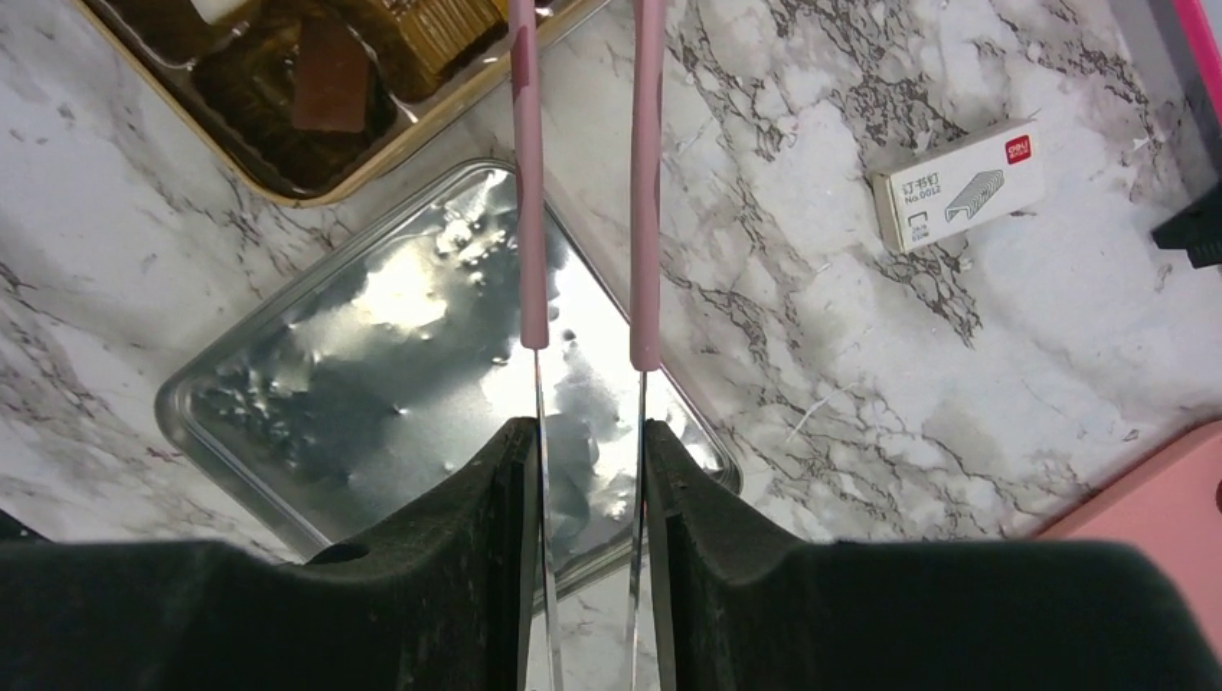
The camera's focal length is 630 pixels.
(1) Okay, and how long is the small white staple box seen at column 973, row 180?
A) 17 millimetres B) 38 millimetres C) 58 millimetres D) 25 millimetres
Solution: C) 58 millimetres
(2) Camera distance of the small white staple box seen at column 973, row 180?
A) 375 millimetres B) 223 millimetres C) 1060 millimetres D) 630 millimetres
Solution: B) 223 millimetres
